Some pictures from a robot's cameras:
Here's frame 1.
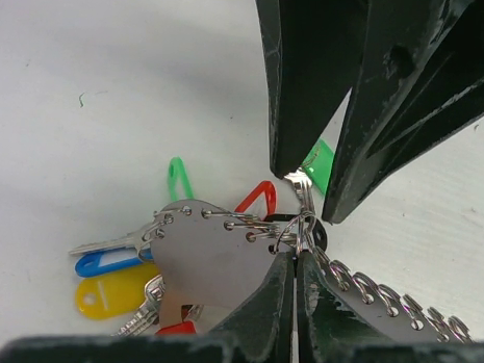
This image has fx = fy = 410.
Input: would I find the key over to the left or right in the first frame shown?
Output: left
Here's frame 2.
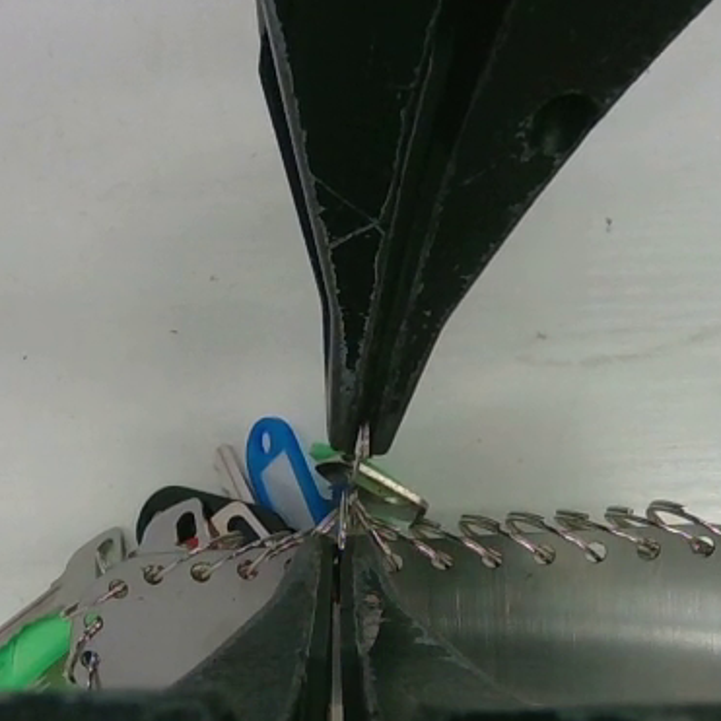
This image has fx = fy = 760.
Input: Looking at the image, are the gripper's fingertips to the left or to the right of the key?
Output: right
